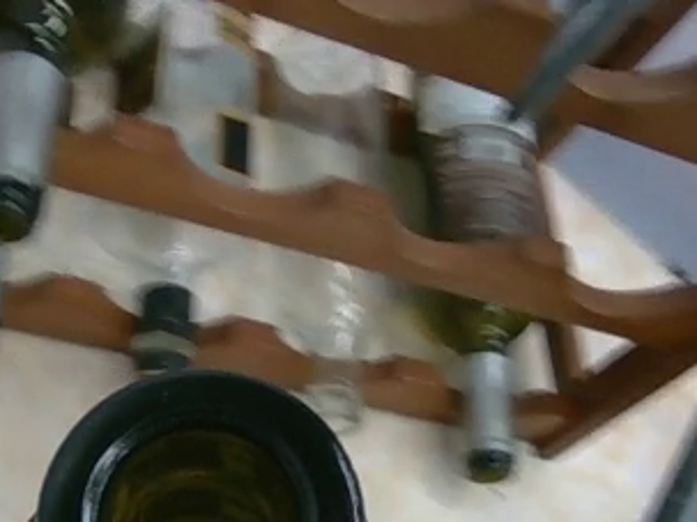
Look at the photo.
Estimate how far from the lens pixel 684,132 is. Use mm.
~401 mm.
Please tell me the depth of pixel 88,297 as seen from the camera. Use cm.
~48 cm.
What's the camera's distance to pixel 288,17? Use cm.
~35 cm.
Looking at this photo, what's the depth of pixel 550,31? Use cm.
~36 cm.
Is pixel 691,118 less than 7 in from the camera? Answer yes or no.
No.
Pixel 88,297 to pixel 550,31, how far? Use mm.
~245 mm.
